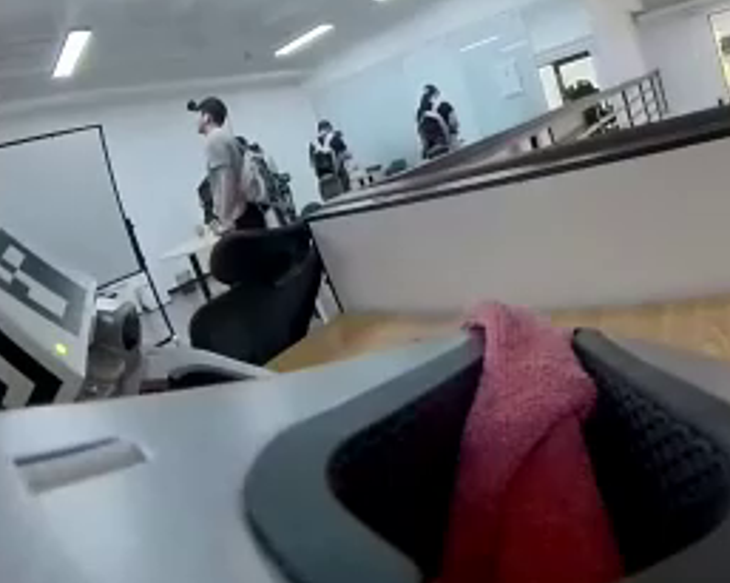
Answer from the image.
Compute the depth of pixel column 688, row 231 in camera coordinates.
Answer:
0.50 meters.
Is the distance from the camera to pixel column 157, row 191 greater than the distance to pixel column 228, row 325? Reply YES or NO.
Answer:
YES.
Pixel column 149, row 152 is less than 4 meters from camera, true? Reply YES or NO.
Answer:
NO.
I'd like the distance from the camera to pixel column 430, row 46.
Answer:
5.12 meters.
